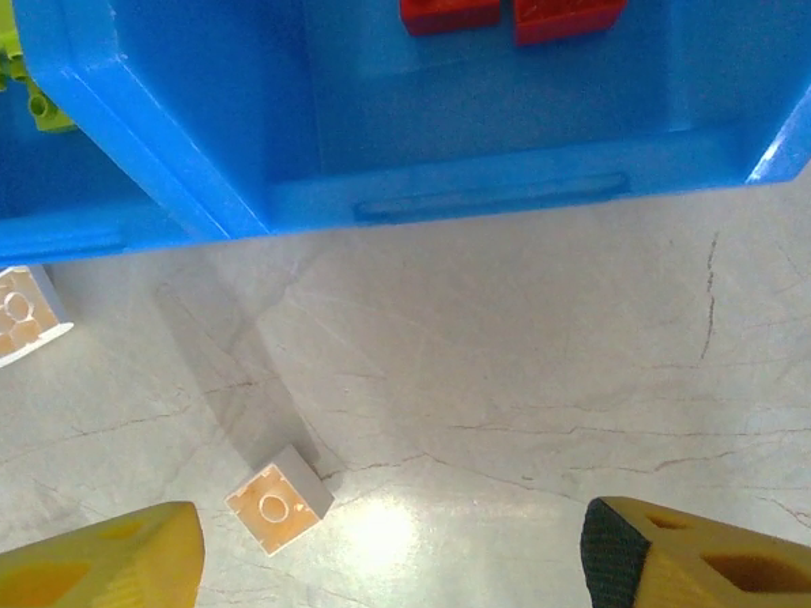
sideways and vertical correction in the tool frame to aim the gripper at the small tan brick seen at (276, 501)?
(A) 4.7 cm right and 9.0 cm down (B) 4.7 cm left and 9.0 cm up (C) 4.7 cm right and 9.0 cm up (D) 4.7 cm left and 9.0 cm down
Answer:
D
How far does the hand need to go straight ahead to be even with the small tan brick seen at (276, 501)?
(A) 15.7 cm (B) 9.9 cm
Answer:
B
